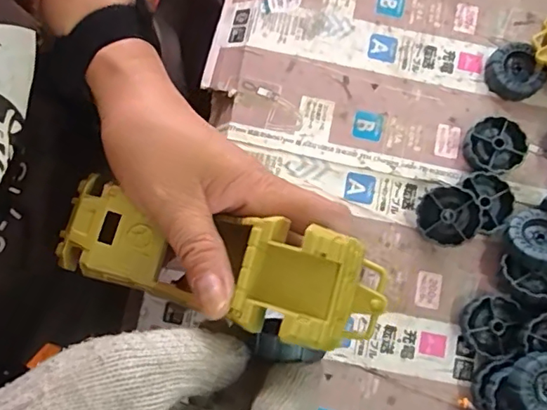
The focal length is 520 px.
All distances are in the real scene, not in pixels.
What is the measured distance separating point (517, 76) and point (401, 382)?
0.220 metres

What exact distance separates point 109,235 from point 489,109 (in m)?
0.269

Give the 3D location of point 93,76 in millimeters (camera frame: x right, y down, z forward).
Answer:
(-93, -66, 265)

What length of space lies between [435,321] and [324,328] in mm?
144

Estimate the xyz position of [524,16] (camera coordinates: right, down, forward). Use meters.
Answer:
(0.182, -0.137, 0.387)

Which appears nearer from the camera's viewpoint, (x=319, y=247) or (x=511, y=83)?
(x=319, y=247)

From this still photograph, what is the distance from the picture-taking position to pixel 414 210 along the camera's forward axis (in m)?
0.353

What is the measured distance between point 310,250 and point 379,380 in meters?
0.153

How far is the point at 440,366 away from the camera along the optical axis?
1.119 feet

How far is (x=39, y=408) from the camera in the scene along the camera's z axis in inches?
7.87

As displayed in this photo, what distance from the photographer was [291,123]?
1.178 feet

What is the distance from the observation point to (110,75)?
258mm

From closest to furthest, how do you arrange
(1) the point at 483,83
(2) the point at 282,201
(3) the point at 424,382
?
1. (2) the point at 282,201
2. (3) the point at 424,382
3. (1) the point at 483,83

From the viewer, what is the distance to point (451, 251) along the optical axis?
35.1 centimetres

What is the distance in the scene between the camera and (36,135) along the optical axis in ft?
1.071

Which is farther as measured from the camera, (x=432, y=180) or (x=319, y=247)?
(x=432, y=180)

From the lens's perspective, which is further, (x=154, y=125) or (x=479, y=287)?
(x=479, y=287)

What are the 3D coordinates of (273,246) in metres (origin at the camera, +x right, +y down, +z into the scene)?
(0.000, 0.018, 0.234)

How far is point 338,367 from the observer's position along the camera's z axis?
337 mm

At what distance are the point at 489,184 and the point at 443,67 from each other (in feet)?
0.297

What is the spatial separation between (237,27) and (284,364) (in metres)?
0.246

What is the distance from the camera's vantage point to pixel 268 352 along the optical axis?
9.85 inches

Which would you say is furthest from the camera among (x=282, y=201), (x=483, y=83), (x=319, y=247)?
(x=483, y=83)
